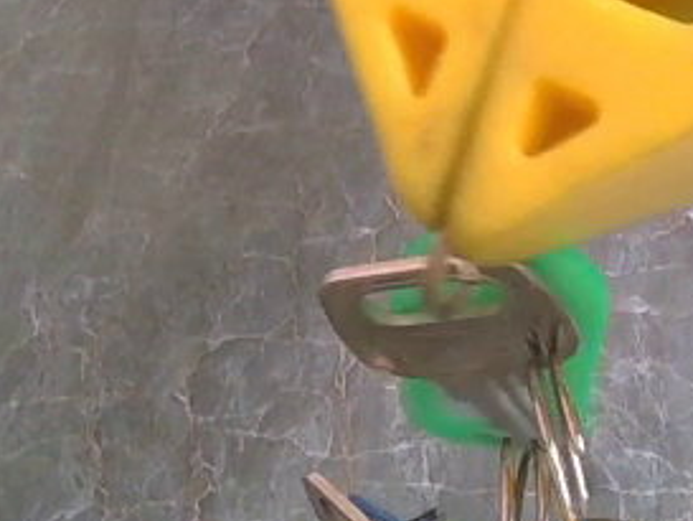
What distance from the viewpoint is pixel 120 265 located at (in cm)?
26.8

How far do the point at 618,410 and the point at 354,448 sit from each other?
0.064m

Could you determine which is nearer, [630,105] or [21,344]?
[630,105]

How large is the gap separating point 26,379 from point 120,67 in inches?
4.05

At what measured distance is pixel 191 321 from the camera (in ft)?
0.845

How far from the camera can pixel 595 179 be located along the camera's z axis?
0.068 metres

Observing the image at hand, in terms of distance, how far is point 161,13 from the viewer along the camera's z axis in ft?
1.049

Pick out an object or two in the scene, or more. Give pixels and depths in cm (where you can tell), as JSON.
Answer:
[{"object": "silver key", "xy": [432, 316], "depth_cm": 9.4}, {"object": "green cover", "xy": [572, 306]}, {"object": "blue key", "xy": [379, 519]}, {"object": "keyring", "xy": [547, 476]}]

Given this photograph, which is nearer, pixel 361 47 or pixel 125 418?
pixel 361 47

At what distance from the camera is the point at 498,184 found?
0.072m

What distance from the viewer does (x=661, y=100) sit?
6.5 cm

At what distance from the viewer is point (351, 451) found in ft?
0.772

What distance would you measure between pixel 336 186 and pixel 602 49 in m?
0.214

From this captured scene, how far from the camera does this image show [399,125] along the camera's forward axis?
75 mm

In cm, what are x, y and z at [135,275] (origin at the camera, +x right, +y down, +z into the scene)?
(-5.3, 0.4, 26.6)

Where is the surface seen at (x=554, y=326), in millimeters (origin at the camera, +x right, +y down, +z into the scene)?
(20, 6, 92)

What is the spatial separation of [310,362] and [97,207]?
2.97 inches
